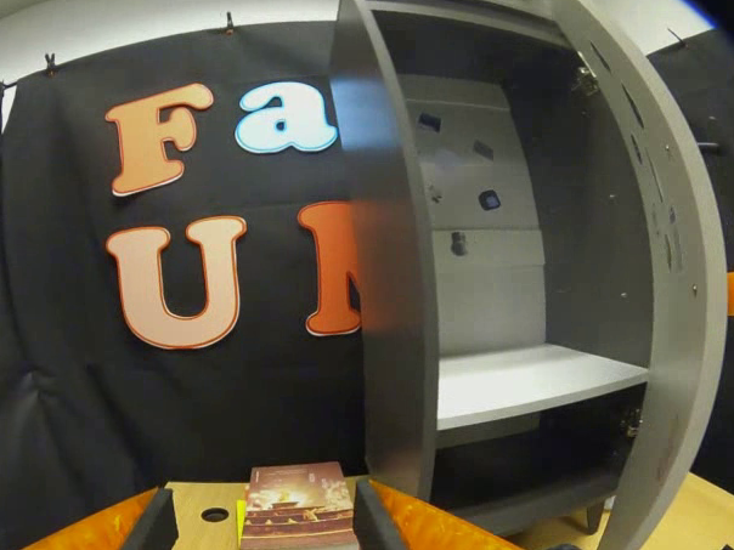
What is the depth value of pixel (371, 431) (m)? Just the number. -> 0.620
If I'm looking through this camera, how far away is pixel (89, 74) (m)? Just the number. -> 0.735
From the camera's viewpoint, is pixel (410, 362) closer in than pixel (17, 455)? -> yes
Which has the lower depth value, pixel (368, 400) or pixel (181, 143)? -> pixel (368, 400)
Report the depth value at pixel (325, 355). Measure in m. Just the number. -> 0.798
